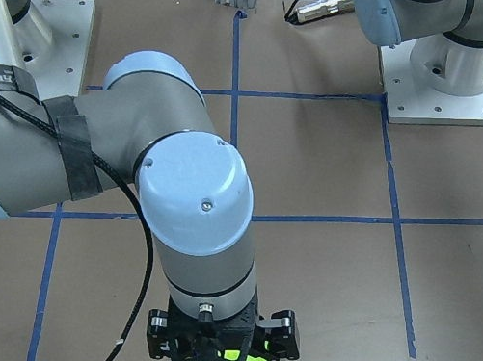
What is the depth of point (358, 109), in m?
1.09
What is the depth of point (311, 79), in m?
1.11
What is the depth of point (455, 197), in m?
1.01
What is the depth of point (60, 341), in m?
0.86
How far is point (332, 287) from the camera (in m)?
0.92
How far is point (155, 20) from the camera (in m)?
1.17
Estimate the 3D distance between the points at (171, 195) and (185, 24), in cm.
82.7
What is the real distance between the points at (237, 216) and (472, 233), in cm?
60.1
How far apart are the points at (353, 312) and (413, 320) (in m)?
0.08
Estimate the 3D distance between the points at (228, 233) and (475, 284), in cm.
56.3
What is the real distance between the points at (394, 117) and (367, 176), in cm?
12.7
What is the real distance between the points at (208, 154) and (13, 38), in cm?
20.5
